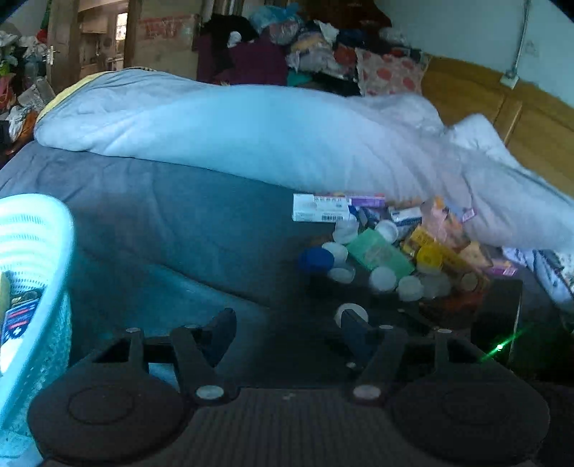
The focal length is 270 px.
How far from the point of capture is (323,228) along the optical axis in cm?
47.7

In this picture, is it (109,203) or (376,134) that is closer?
(109,203)

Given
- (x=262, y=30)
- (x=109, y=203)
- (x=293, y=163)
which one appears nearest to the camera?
(x=109, y=203)

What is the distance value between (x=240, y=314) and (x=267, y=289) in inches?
2.24

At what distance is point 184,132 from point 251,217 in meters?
0.275

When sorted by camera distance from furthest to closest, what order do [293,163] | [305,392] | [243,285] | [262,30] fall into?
[262,30]
[293,163]
[243,285]
[305,392]

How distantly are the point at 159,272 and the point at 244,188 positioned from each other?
27.7 centimetres

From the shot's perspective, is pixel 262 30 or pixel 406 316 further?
pixel 262 30

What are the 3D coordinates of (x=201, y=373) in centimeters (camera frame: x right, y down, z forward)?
(-2.6, 3.5, 6.7)

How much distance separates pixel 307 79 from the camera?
157.7 centimetres

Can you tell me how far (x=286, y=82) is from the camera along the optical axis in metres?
1.576

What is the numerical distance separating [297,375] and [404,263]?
8.60 inches

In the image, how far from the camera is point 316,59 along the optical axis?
1.407 meters

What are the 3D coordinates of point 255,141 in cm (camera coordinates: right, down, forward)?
(-8.0, -23.4, 54.4)

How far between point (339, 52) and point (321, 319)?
5.604 feet

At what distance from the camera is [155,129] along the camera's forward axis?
0.530 metres

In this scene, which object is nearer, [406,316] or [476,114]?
[406,316]

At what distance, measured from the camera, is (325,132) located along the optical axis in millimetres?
552

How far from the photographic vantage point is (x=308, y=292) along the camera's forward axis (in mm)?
364

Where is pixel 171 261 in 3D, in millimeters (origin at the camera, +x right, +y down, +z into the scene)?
(-174, 16, 357)

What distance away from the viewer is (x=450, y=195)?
0.539m

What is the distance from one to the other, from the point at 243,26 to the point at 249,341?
73.68 inches

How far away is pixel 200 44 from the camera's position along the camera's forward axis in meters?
1.240
